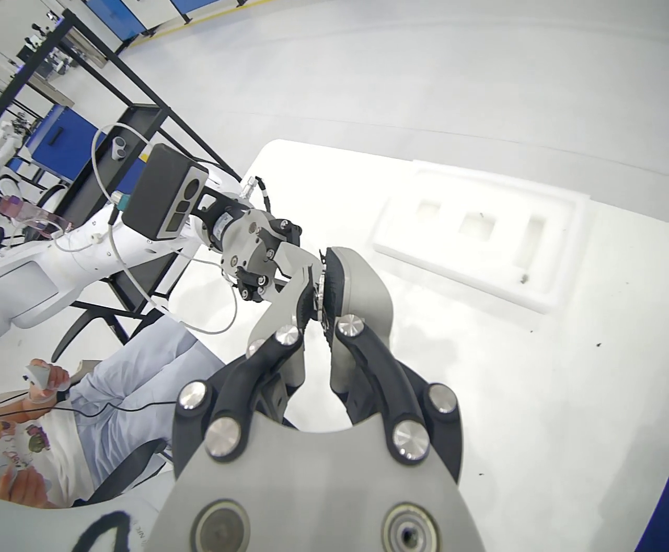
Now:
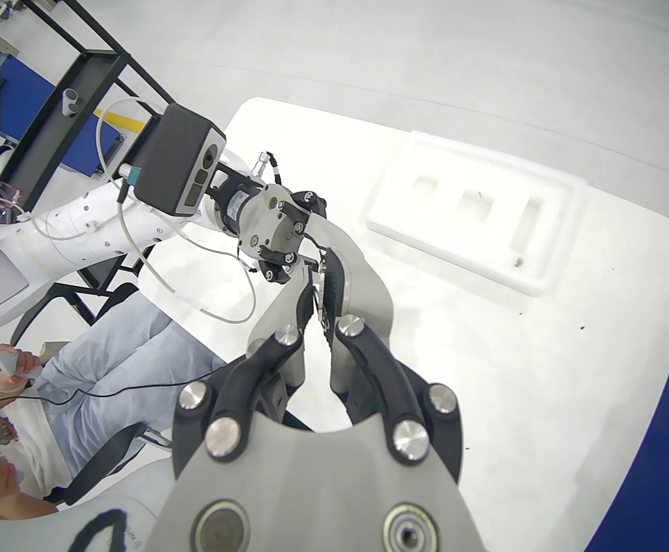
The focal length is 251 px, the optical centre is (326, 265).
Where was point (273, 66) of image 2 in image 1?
[296, 111]
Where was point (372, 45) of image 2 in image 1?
[386, 86]
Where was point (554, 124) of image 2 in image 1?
[569, 145]
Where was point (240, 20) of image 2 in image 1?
[267, 73]
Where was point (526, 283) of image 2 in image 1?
[532, 299]
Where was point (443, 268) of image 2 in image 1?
[450, 287]
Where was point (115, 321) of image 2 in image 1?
[145, 341]
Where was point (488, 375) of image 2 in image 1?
[500, 395]
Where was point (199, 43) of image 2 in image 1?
[231, 94]
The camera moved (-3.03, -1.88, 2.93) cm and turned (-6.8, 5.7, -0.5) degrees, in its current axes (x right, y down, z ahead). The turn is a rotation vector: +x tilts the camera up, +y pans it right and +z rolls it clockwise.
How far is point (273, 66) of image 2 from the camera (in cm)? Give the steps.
In image 1: (296, 111)
Lens distortion: too large to triangulate
Depth: about 150.8 cm
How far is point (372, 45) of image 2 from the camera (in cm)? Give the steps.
In image 1: (386, 86)
Lens distortion: too large to triangulate
Depth: about 133.9 cm
